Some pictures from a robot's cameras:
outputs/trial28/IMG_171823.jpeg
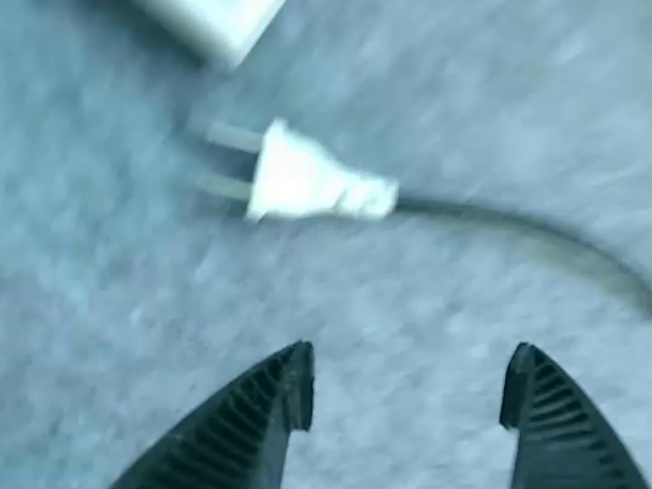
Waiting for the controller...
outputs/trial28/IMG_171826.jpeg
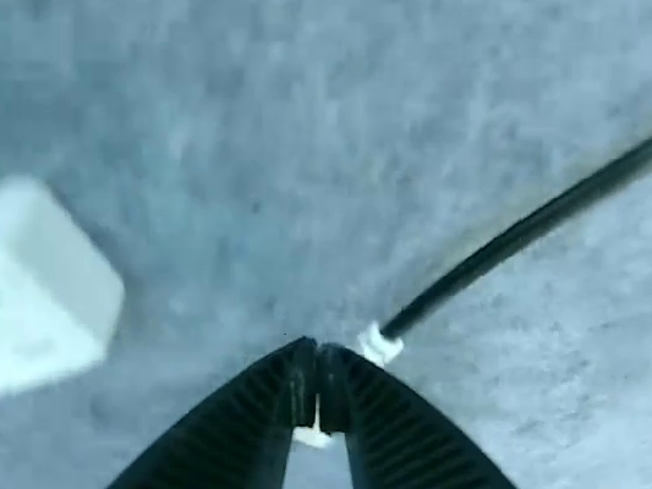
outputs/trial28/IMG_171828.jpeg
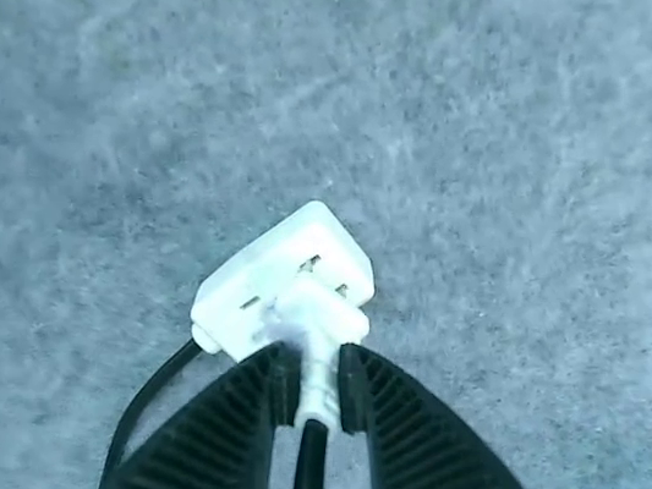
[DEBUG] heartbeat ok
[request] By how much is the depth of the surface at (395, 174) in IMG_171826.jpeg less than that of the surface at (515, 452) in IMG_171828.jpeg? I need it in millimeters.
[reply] 108
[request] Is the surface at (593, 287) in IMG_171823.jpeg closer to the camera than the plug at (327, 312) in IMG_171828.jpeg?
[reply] No.
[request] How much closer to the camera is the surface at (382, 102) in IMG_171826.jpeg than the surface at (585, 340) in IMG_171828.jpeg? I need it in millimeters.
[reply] 94
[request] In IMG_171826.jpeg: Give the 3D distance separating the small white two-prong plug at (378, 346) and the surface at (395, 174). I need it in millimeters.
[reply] 50
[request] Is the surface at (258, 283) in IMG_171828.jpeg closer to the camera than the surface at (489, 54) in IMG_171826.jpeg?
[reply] No.
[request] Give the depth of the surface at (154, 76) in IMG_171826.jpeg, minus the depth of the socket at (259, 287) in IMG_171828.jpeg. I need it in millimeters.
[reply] -66
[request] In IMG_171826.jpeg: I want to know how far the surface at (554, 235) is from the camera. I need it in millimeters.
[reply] 117
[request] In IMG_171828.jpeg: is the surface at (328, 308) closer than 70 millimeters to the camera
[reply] No.
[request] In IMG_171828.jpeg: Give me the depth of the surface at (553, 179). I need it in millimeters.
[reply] 163
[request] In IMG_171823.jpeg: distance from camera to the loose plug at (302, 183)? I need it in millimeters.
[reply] 145
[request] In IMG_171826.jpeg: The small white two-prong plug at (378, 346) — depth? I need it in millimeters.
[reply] 136
